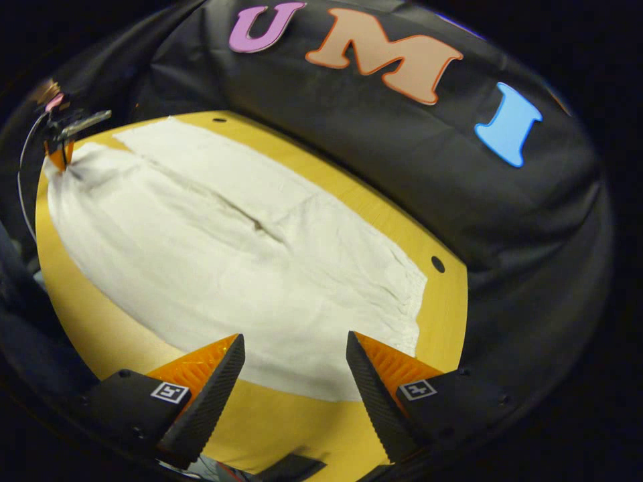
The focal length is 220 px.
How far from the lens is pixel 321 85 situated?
1.459 feet

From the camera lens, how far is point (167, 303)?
169mm

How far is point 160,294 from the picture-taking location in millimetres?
170

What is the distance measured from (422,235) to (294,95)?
0.592 metres

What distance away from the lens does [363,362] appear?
0.104 meters

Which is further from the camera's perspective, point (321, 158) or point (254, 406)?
point (321, 158)

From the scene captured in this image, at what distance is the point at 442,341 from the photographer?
326mm

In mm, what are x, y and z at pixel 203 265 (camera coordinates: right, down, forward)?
(-134, 32, 217)

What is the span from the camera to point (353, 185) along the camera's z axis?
0.563 metres

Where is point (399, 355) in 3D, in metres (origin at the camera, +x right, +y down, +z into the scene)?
(0.049, 0.076, 0.105)

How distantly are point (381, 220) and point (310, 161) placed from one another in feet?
0.865

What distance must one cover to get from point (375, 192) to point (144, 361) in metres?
0.642

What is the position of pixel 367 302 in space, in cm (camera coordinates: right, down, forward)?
(6.8, 10.0, 29.4)

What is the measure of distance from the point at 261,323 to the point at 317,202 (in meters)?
0.279

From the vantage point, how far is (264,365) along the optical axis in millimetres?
177

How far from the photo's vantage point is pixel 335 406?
172 mm

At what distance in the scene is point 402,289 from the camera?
0.351 m

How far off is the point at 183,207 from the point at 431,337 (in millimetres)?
474

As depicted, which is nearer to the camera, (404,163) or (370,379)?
(370,379)

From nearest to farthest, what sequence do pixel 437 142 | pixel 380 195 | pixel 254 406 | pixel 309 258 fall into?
1. pixel 254 406
2. pixel 309 258
3. pixel 437 142
4. pixel 380 195

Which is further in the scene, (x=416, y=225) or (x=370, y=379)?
(x=416, y=225)

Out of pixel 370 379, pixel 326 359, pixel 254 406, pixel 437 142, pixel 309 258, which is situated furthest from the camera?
pixel 437 142

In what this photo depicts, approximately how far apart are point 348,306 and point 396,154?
449 mm
